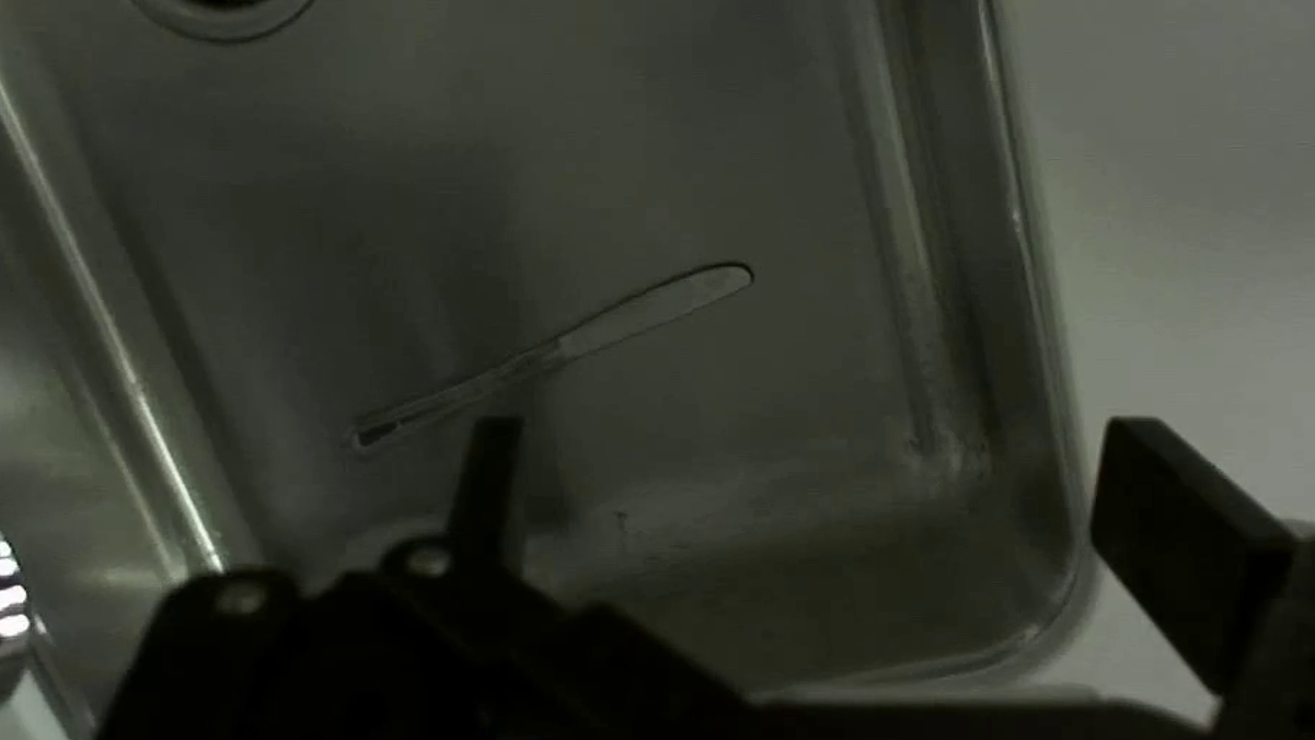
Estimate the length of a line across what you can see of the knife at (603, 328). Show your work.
True size ~ 22.5 cm
Edges: (352, 438), (747, 266)
Size in pixels = sqrt((747 - 352)**2 + (438 - 266)**2) = 431 px
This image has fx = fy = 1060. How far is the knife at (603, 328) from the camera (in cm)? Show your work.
Depth = focal length * true size / size in pixels = 1060 * 22.5 / 431 = 55.3 cm
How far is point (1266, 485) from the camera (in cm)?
37.0
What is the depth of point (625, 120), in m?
0.49
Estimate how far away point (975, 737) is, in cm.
9.1
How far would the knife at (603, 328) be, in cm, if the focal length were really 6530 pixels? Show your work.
Depth = focal length * true size / size in pixels = 6530 * 22.5 / 431 = 340.9 cm
